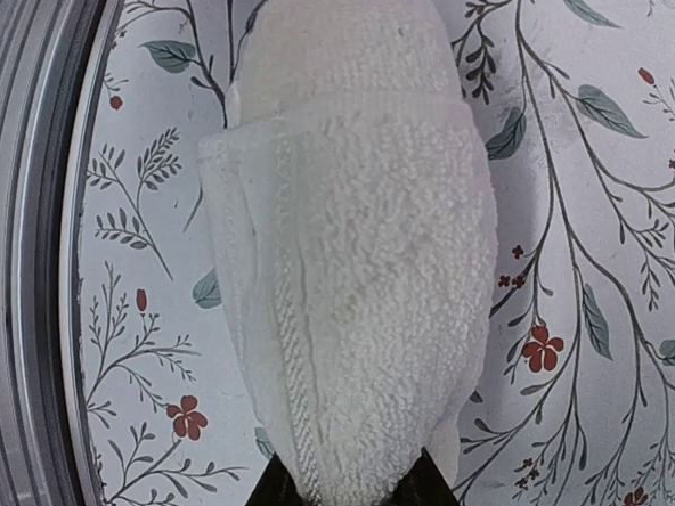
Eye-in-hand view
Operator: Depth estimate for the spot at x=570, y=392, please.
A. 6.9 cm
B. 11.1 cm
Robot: B
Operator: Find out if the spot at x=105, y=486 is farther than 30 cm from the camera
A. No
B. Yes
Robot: A
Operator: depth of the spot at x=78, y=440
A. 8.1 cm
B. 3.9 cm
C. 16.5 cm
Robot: C
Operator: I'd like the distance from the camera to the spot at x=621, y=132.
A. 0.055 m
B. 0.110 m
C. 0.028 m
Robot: B
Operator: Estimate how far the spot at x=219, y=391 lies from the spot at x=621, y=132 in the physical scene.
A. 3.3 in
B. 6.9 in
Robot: B
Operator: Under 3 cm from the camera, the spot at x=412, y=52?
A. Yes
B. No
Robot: B
